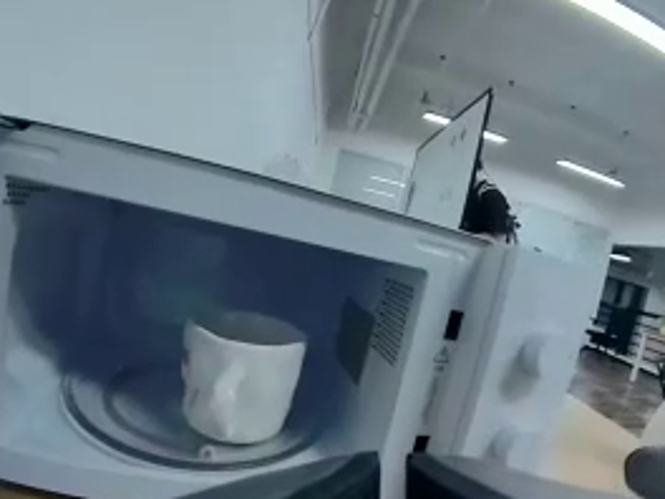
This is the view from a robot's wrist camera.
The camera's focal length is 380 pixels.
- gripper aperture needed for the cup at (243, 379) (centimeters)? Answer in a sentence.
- To grasp the cup at (243, 379), the gripper must open about 9.0 cm.
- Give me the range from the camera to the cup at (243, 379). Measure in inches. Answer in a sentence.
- The cup at (243, 379) sits 10.3 in from the camera.
